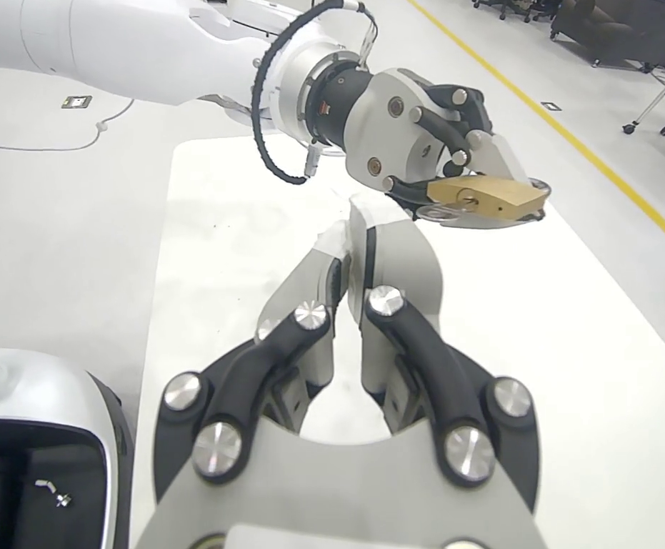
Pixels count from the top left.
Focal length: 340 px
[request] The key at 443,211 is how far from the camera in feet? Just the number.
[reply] 0.6
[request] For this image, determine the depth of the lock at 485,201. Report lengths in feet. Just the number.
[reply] 0.5
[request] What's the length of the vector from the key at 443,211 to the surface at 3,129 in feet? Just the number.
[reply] 7.9
